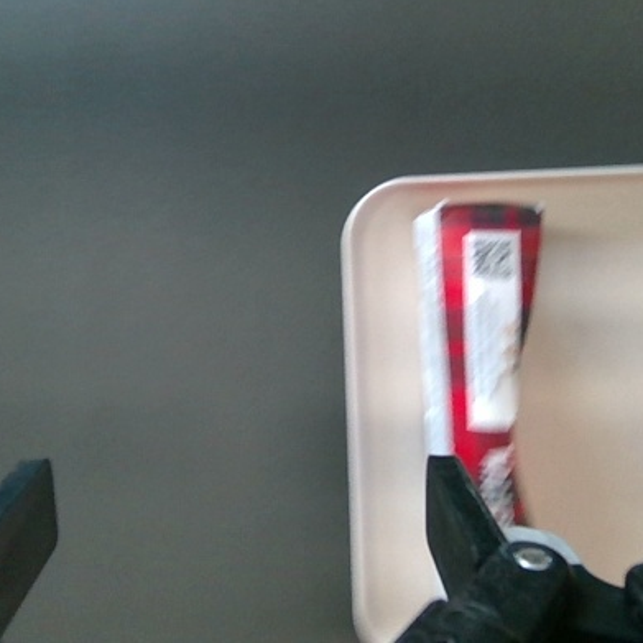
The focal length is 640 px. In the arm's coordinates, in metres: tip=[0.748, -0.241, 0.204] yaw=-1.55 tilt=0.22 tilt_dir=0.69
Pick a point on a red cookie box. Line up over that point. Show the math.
Red cookie box: at (479, 339)
Going straight down, the gripper lands at: (306, 351)
Offset right in the image ~ 0.076 m
Offset up in the image ~ 0.020 m
Image right, in the arm's axes = (cos(yaw), sin(yaw)) = (cos(-1.55), sin(-1.55)) = (0.021, -1.000)
Image up, in the arm's axes = (-sin(yaw), cos(yaw)) = (1.000, 0.021)
Move = offset right * image right + offset up * image up = 0.076 * (0.021, -1.000) + 0.020 * (1.000, 0.021) = (0.022, -0.076) m
Goal = tip + move = (0.748, -0.241) + (0.022, -0.076) = (0.770, -0.317) m
Distance to move = sqrt(0.022**2 + (-0.076)**2) = 0.079 m
Lined up before the move (within 0.02 m)? 0.079 >= 0.02, so no
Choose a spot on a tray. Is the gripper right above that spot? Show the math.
Tray: at (364, 395)
Going straight down, the gripper lands at: (306, 351)
Offset right in the image ~ 0.032 m
Offset up in the image ~ -0.024 m
Image right, in the arm's axes = (cos(yaw), sin(yaw)) = (cos(-1.55), sin(-1.55)) = (0.021, -1.000)
Image up, in the arm's axes = (-sin(yaw), cos(yaw)) = (1.000, 0.021)
Move = offset right * image right + offset up * image up = 0.032 * (0.021, -1.000) + (-0.024) * (1.000, 0.021) = (-0.023, -0.033) m
Goal = tip + move = (0.748, -0.241) + (-0.023, -0.033) = (0.725, -0.274) m
Distance to move = sqrt((-0.023)**2 + (-0.033)**2) = 0.040 m
Lined up (within 0.02 m)? 0.040 >= 0.02, so no
